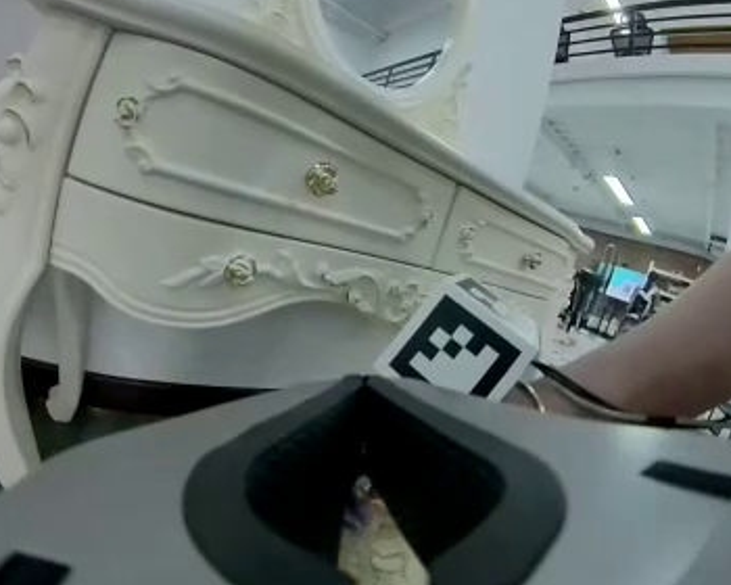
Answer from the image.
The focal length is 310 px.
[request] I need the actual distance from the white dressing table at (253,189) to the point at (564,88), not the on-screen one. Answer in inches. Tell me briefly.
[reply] Looks like 139.3 in.
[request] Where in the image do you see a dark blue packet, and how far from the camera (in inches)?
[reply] I don't see a dark blue packet.
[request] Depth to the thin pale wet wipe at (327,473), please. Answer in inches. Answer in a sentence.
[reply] I don't see a thin pale wet wipe.
